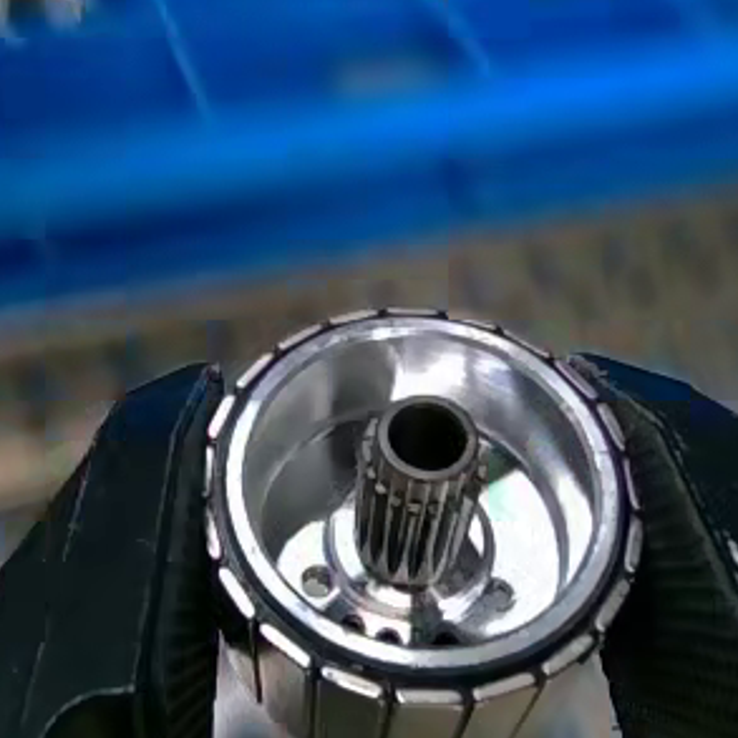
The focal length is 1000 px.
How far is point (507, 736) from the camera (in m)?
0.075
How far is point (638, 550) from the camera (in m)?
0.076
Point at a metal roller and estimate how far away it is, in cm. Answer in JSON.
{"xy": [419, 535], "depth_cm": 7.7}
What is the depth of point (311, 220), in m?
0.157
